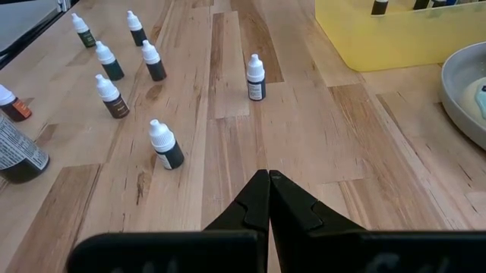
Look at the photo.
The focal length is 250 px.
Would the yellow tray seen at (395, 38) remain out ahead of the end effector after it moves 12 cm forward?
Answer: Yep.
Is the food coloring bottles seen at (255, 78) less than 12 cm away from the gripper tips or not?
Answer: Nope.
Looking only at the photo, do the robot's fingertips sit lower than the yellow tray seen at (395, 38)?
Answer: Yep.
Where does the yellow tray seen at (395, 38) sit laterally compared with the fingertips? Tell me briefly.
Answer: Should be 15 cm to the right.
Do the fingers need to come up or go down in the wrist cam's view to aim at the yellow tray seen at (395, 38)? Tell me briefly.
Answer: In the picture, up.
